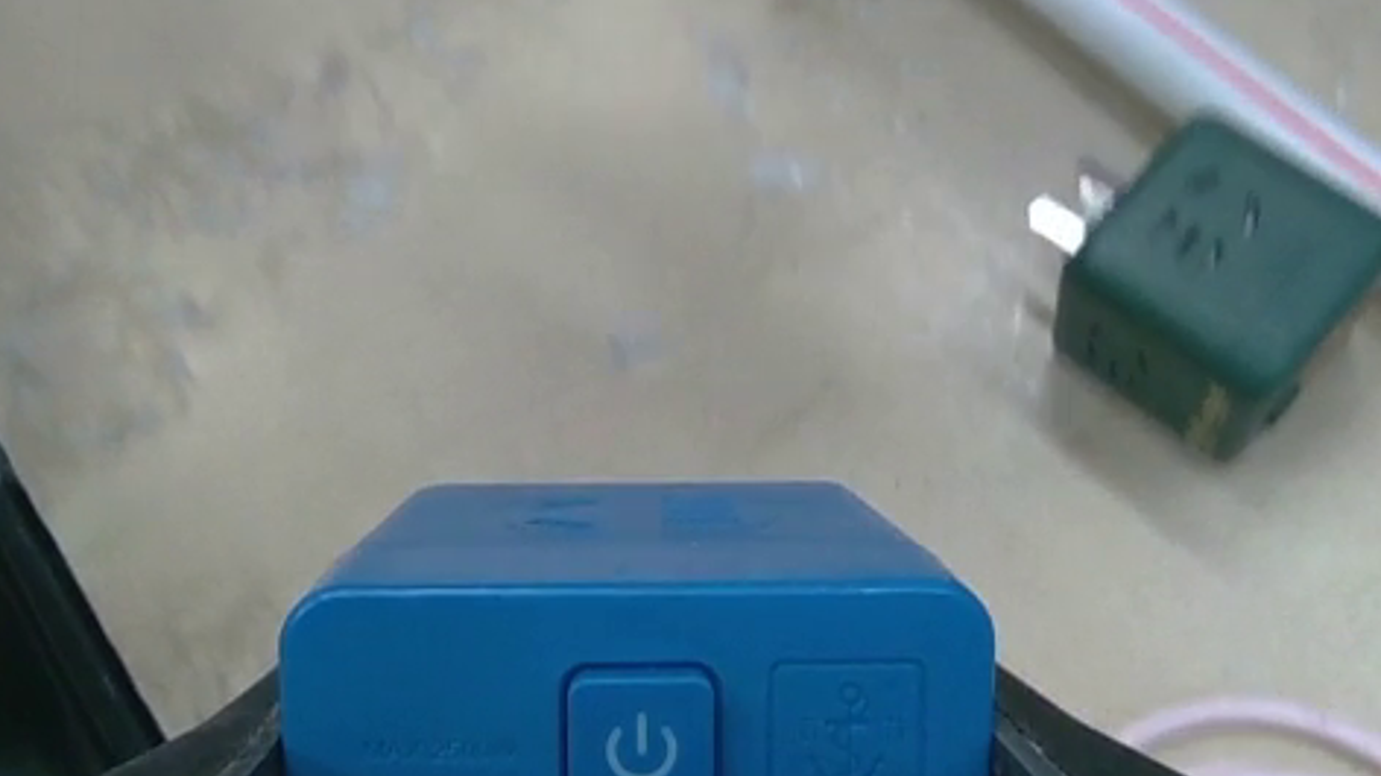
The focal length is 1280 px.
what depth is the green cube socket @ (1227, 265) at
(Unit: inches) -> 11.3
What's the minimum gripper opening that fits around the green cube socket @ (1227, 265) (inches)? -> 2.2
